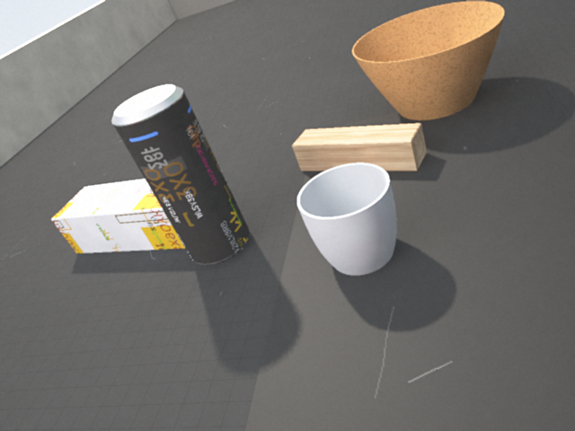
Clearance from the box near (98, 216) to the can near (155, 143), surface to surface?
5 mm
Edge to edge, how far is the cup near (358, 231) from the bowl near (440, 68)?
128 mm
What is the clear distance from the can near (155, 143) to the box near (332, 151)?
84 mm
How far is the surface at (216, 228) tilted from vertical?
0 degrees
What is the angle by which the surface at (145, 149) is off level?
90 degrees
